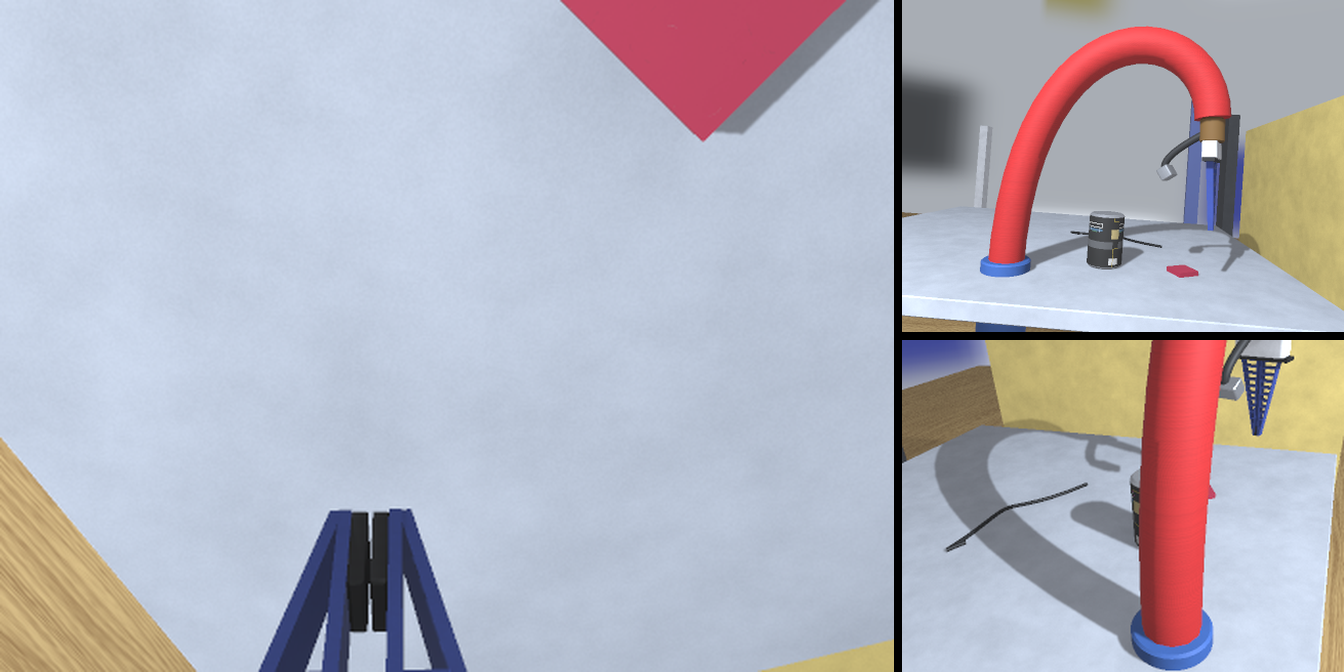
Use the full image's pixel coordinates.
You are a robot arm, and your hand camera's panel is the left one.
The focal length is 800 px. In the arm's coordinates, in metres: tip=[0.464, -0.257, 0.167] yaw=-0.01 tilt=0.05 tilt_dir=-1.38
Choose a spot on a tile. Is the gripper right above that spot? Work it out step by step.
Tile: pixel (708, 16)
Spot straight below the gripper: (380, 245)
Offset right in the image ≈ 0.070 m
Offset up in the image ≈ 0.053 m
Image right, in the arm's axes = (cos(yaw), sin(yaw)) = (cos(-0.01), sin(-0.01)) = (1.000, -0.010)
Image up, in the arm's axes = (-sin(yaw), cos(yaw)) = (0.010, 1.000)
Move = offset right × image right + offset up × image up = 0.070 × (1.000, -0.010) + 0.053 × (0.010, 1.000) = (0.071, 0.052) m
New position = tip + move = (0.464, -0.257) + (0.071, 0.052) = (0.535, -0.205) m
Length of the move = √(0.071² + 0.052²) = 0.088 m
Lined up (within 0.02 m)? 0.088 ≥ 0.02, so no
